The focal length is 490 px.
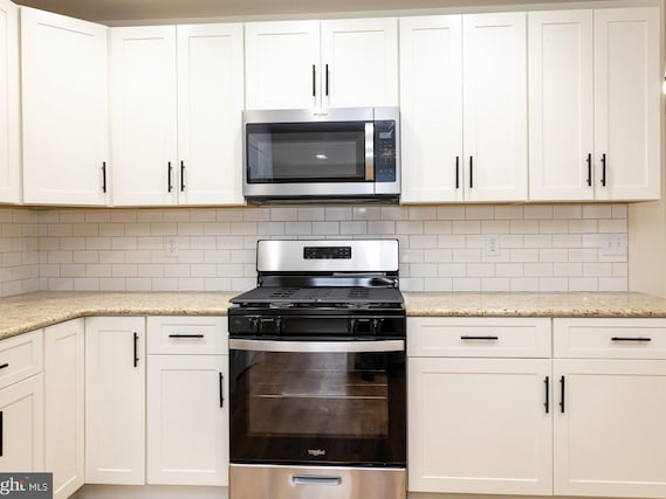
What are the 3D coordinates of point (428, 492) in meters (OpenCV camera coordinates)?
(0.41, 1.04, 2.08)

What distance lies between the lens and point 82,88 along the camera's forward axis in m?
2.36

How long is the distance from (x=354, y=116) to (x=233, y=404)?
4.54ft

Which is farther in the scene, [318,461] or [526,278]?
[526,278]

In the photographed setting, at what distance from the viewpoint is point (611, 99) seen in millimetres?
2223

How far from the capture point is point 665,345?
1.93 meters

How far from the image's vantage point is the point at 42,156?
2.25 m

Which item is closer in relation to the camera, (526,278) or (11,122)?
(11,122)

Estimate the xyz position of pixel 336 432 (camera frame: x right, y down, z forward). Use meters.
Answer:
(0.02, 0.76, 2.02)

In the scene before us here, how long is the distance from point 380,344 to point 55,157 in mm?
1707

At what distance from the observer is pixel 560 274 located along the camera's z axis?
254cm

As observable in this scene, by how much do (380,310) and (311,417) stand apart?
0.53m

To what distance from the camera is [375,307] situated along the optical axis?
6.61 feet

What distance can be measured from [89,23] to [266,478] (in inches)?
88.9

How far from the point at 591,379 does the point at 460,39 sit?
1620 mm

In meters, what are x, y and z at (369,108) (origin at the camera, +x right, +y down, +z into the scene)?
(0.17, -0.65, 2.25)

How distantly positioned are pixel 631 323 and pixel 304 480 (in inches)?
58.5

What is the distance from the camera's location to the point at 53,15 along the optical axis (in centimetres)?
227

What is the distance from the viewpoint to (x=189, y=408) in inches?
83.8

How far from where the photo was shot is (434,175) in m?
2.31
